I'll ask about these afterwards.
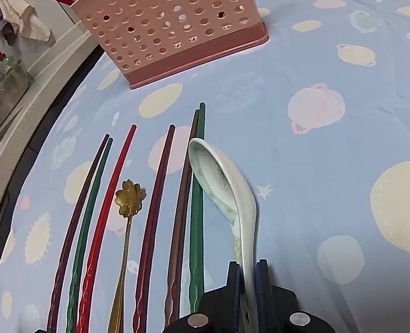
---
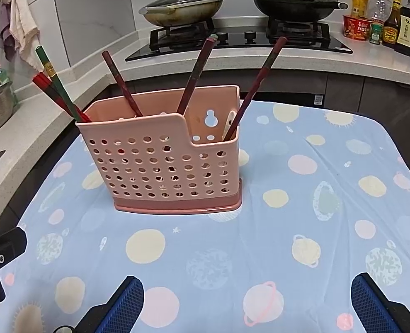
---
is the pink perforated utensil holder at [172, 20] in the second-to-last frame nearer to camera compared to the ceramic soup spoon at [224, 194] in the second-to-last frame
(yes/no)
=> No
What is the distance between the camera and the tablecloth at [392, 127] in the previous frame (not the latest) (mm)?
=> Roughly 129 mm
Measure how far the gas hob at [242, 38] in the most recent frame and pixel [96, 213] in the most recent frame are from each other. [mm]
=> Roughly 754 mm
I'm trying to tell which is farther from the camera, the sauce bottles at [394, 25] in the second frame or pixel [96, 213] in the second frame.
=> The sauce bottles at [394, 25] in the second frame
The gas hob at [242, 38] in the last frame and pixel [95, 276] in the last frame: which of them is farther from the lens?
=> The gas hob at [242, 38] in the last frame
